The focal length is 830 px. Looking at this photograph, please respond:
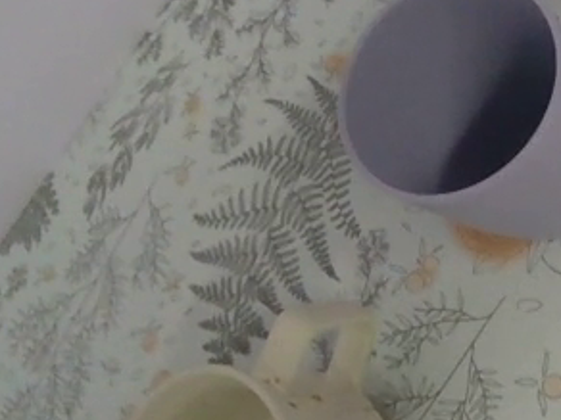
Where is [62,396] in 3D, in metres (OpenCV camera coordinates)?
(-0.113, 0.099, 0.480)

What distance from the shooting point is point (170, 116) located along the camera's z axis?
488 millimetres

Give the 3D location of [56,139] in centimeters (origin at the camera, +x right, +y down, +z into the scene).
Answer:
(-13.0, -4.3, 53.1)

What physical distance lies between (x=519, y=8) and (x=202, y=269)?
0.24 m

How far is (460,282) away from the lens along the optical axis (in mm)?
349

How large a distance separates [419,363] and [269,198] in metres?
0.12

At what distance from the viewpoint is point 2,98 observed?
0.50 meters

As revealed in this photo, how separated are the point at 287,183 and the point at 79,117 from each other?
0.558 ft

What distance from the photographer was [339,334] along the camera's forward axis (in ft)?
1.08

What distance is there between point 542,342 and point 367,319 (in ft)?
0.23

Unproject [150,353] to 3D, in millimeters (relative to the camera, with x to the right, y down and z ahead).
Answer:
(-63, 73, 448)

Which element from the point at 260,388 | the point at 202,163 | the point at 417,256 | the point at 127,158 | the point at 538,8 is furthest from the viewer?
the point at 127,158

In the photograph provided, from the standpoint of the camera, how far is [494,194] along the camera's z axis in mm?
242

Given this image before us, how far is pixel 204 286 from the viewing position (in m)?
0.44

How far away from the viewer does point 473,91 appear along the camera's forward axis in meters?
0.31

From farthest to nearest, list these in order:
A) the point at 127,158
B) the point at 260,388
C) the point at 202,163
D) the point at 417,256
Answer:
the point at 127,158, the point at 202,163, the point at 417,256, the point at 260,388

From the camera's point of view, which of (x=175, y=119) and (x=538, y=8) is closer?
(x=538, y=8)

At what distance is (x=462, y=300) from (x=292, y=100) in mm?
146

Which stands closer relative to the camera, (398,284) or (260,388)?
(260,388)

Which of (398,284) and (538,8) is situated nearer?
(538,8)

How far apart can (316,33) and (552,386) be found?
220mm

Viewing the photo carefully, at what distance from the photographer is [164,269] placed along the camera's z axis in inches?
18.07

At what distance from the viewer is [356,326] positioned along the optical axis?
331 millimetres
